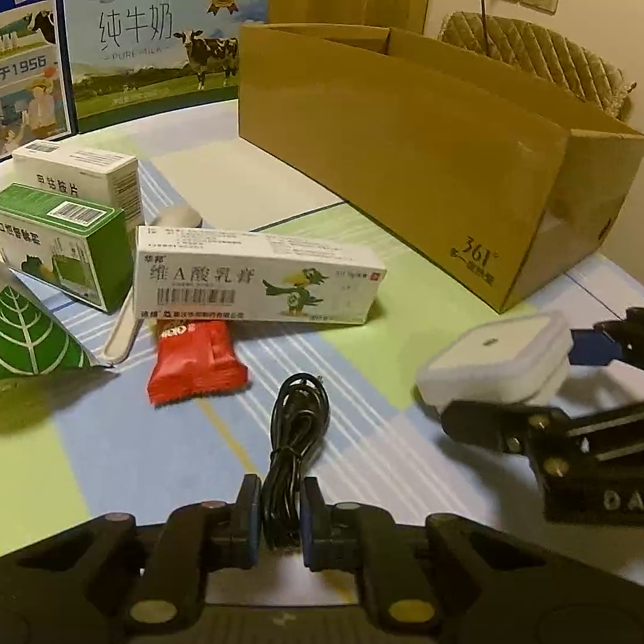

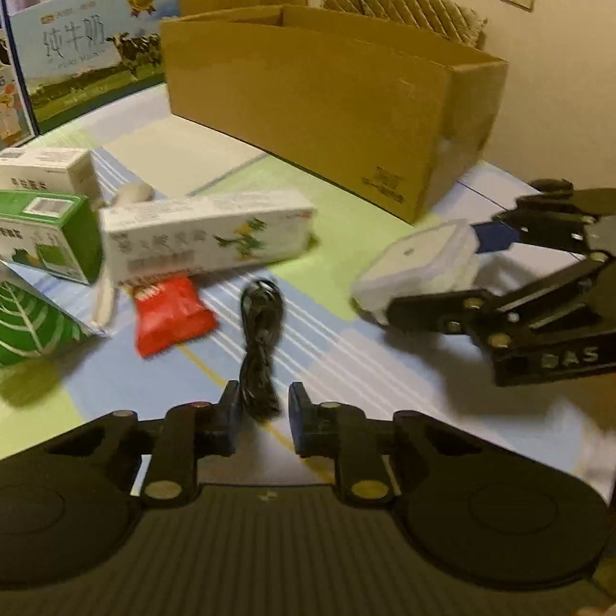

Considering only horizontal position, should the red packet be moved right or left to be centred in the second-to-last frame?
right

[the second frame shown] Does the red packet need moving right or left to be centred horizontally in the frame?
right

